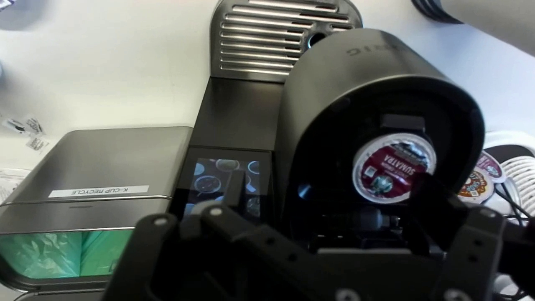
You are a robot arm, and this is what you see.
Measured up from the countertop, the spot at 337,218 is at 295 mm.
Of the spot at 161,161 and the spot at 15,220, the spot at 15,220 is higher.
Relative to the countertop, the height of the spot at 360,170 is 303 mm.
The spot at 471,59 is 0 mm above the countertop.
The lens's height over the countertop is 440 mm.
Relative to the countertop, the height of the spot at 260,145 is 195 mm.
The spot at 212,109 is 131 mm above the countertop.
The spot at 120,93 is 0 mm above the countertop.
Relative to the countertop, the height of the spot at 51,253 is 179 mm.
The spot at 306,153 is 292 mm above the countertop.
